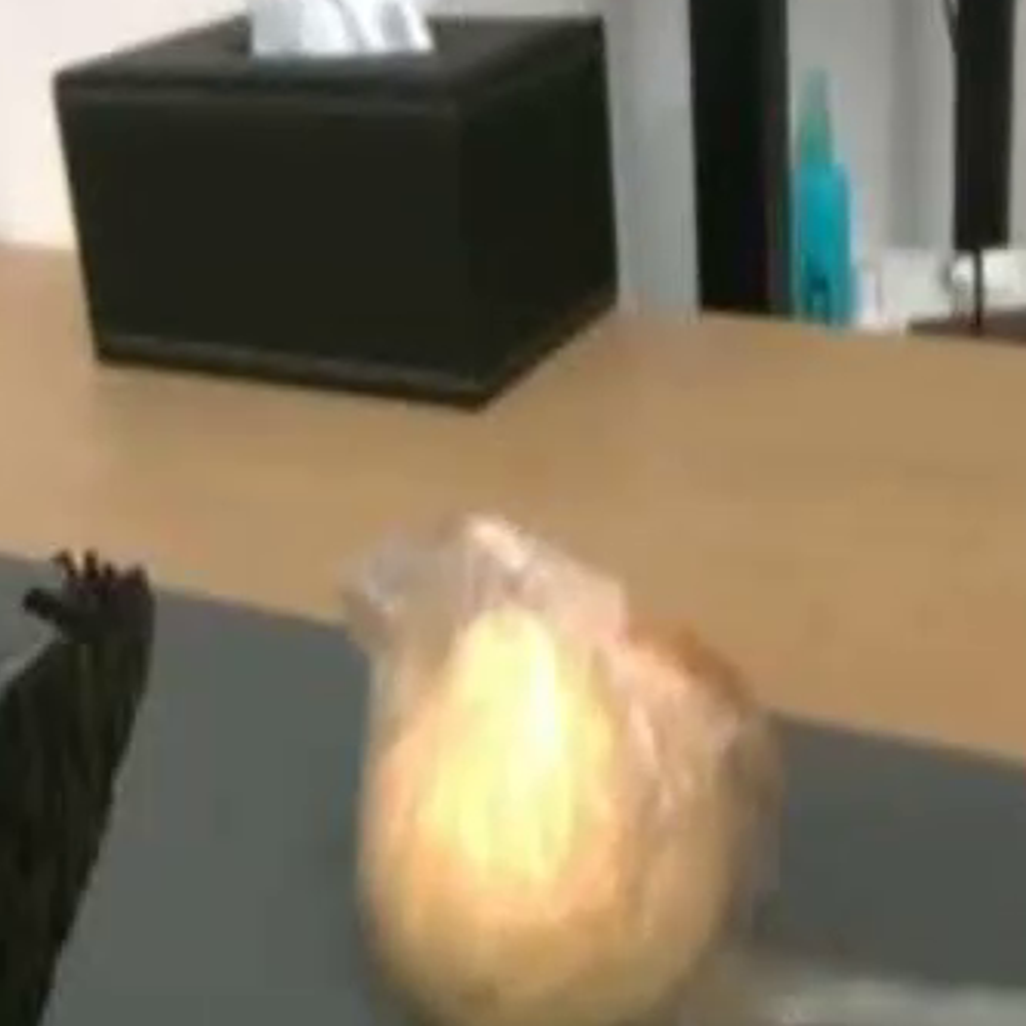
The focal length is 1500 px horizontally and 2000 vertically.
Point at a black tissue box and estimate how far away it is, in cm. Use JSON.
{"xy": [340, 223], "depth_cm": 57.6}
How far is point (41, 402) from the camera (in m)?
0.620
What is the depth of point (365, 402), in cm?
59.3
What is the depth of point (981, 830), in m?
0.342
